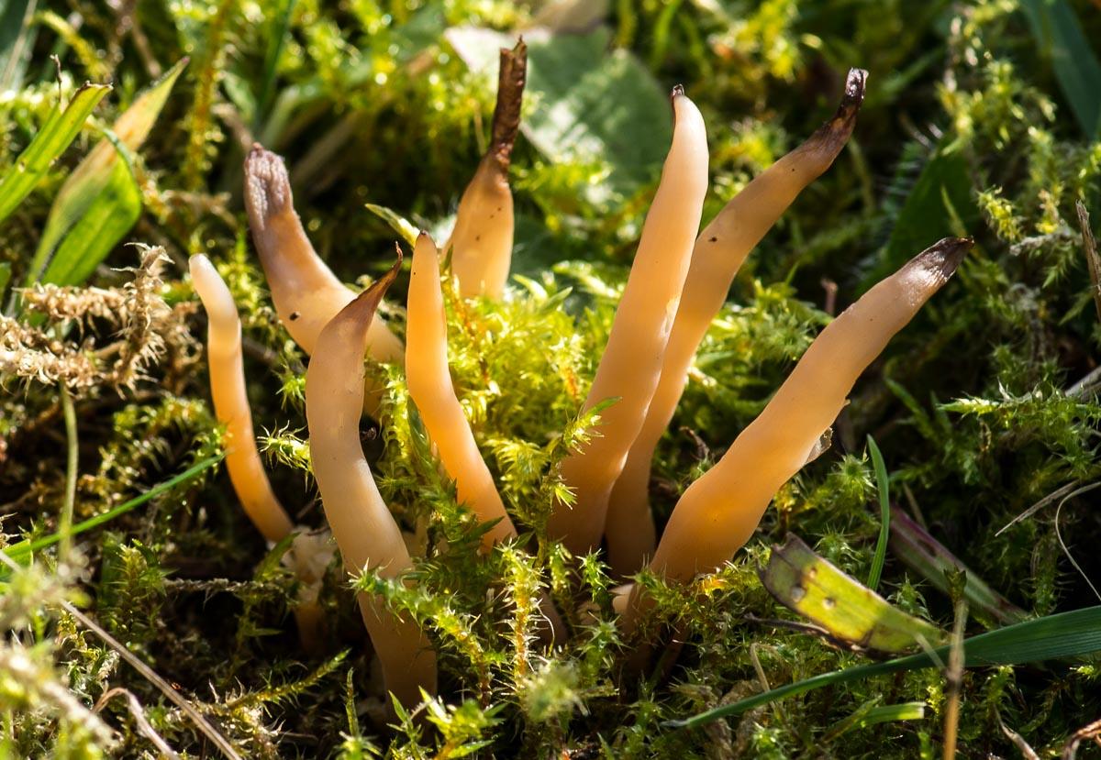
> Please determine how far apart the broad green leaf at 94,186 and the curved fungus stalk at 706,306 are.
0.068 metres
> i need the depth for the curved fungus stalk at 706,306
0.141 metres
> Do you think the broad green leaf at 94,186 or the spot at 461,148 is closer to the camera?
the broad green leaf at 94,186
> i need the depth for the spot at 1050,76
0.197 metres
> How long would a straight line from the spot at 582,499 to the spot at 1079,58 be?
0.095 metres
> Is it the spot at 1079,58 or the spot at 582,499 that's farther from the camera?
the spot at 1079,58
> How far is the spot at 1050,76 to the spot at 461,148?
0.076 metres
